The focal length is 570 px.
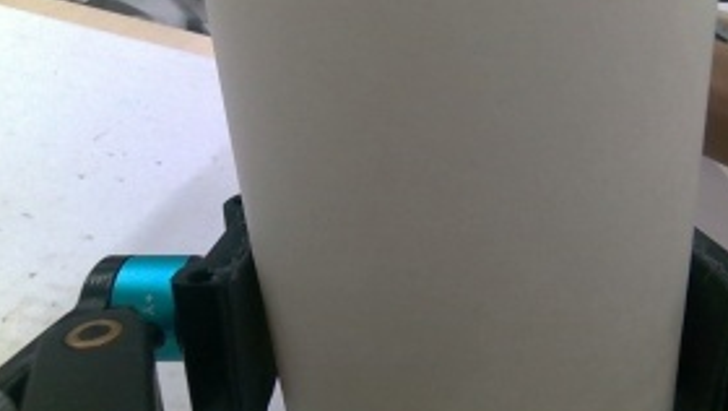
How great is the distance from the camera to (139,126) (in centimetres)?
37.3

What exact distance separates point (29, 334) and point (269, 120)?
0.640ft

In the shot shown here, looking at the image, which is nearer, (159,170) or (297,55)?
(297,55)

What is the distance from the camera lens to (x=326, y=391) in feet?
0.246

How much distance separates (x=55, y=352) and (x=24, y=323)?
0.182 m

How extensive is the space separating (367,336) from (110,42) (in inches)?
19.31

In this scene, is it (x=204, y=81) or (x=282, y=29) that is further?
(x=204, y=81)

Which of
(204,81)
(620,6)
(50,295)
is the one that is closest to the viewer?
(620,6)

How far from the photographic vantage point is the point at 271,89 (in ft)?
0.213

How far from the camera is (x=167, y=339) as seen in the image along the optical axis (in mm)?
78

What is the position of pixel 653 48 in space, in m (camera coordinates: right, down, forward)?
(0.031, -0.017, 0.059)

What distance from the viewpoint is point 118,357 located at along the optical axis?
6.4cm

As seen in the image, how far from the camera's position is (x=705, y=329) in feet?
0.242

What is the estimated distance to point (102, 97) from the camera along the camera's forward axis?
0.395 metres

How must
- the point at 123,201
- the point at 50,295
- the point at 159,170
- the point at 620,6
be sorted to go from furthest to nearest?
the point at 159,170 → the point at 123,201 → the point at 50,295 → the point at 620,6

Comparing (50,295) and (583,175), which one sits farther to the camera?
(50,295)

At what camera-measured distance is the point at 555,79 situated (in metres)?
0.057

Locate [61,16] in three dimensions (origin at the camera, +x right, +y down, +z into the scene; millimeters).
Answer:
(-271, -169, 528)

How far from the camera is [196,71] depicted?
0.471 meters

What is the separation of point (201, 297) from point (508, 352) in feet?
0.128

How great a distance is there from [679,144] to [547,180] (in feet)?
0.061

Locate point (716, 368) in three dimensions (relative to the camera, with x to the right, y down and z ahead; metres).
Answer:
(0.046, 0.021, 0.070)
